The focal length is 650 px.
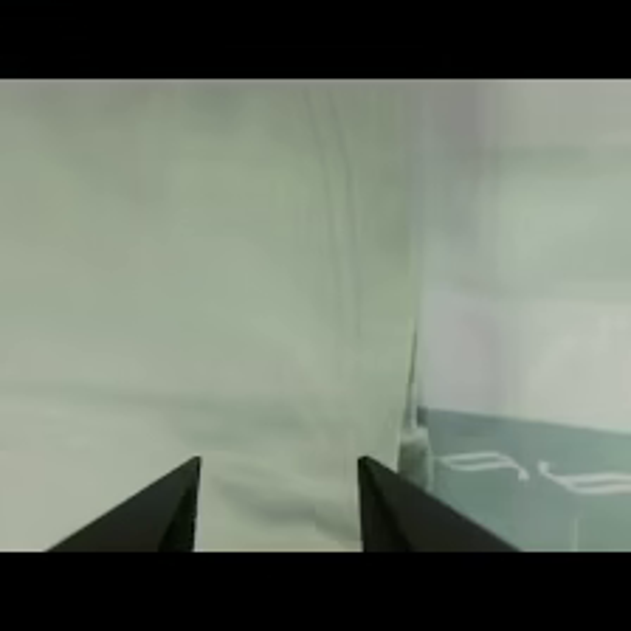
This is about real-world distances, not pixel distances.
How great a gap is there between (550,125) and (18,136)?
17.1 centimetres

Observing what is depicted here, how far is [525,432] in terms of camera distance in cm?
20.6

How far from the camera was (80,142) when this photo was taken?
0.709ft

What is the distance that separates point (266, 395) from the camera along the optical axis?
243 millimetres

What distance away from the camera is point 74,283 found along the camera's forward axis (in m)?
0.253

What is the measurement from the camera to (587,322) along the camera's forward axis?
0.587 ft

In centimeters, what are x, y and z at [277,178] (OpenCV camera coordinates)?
(0.1, -5.2, 19.4)

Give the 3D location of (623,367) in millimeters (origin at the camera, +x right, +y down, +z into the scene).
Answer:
(98, 5, 182)

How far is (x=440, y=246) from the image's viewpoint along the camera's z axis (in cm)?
18.4

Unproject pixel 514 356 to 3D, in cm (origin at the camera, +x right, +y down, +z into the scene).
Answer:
(7.2, 0.2, 19.3)

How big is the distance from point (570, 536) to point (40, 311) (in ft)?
0.720

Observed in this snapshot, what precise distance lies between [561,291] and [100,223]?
15.4cm

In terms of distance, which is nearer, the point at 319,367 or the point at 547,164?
the point at 547,164

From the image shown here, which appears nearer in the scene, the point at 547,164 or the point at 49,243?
the point at 547,164

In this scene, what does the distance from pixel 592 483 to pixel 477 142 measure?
0.115m

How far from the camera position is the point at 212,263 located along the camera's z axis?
0.722 feet

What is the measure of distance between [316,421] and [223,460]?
0.054 m

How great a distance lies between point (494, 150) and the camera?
0.165 meters

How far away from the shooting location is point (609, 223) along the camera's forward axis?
163 mm

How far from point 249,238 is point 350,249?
3.4 centimetres
